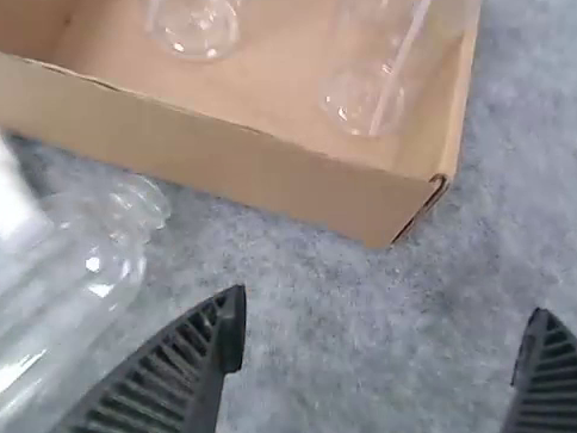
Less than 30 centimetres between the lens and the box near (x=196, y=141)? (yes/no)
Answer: Yes
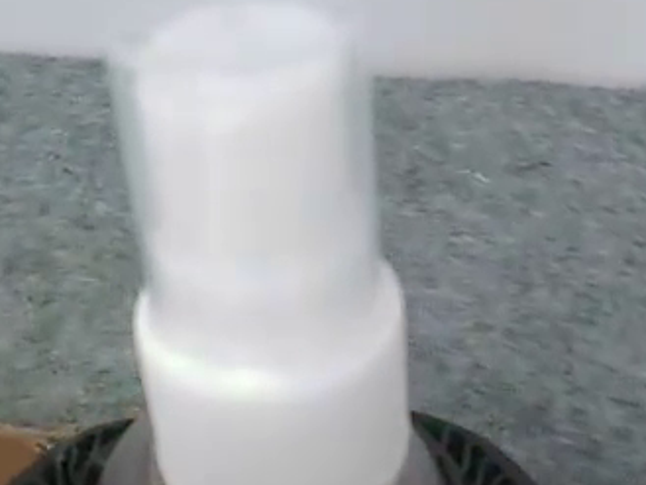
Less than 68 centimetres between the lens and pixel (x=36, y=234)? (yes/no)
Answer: Yes
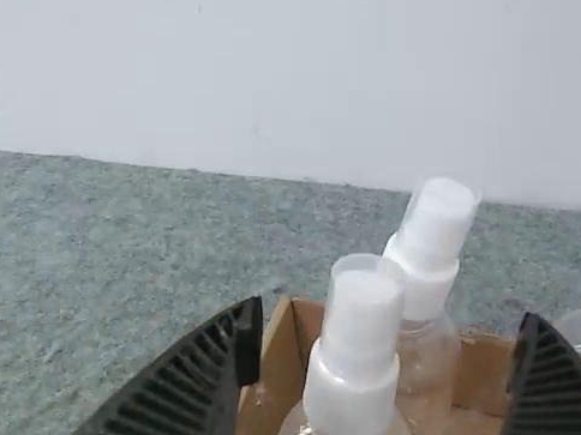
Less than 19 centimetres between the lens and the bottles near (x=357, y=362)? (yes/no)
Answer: Yes
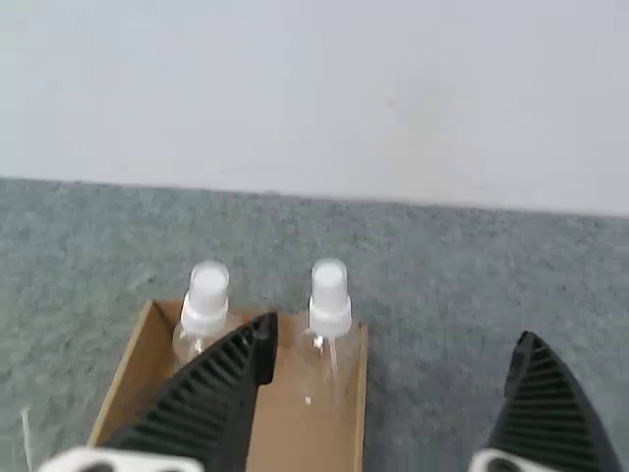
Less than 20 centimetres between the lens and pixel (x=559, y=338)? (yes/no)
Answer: No
